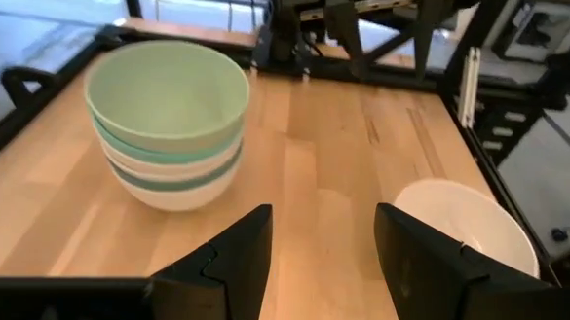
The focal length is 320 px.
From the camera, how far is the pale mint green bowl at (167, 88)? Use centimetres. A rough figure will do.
37 centimetres or so.
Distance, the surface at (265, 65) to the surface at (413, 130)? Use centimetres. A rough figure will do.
It's about 32 centimetres.
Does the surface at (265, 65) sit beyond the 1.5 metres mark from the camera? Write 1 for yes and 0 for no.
0
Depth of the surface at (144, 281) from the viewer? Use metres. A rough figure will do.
0.04 metres, roughly.
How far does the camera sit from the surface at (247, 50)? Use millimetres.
Looks like 688 millimetres.
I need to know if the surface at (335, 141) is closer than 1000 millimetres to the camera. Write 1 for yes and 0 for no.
1
